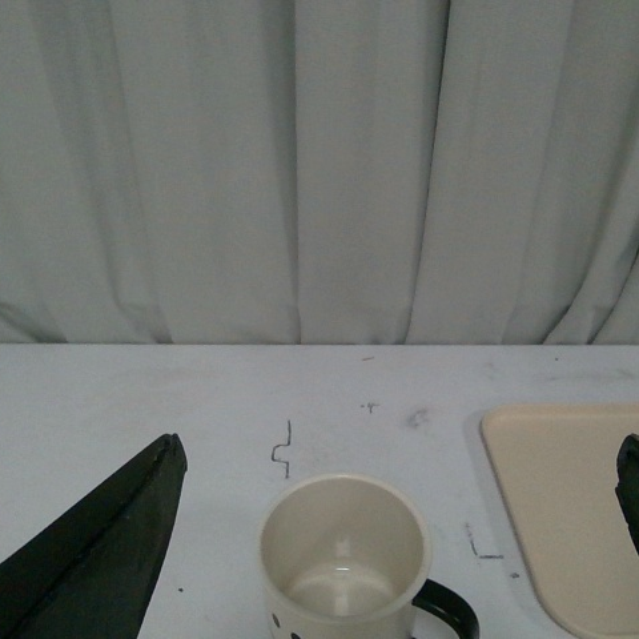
Ignoring sideways offset, the handle @ x=435, y=598 is ahead of the fingertips along the gripper's axis by 9 cm.
The axial distance from the jaws to the mug @ x=344, y=539 is 16 cm.
In gripper coordinates, the vertical delta from the gripper's pointing axis to the handle @ x=435, y=598 is 19 cm down.
Centering the tool tip on the handle @ x=435, y=598 calls for a sideways translation of 4 cm to the right.
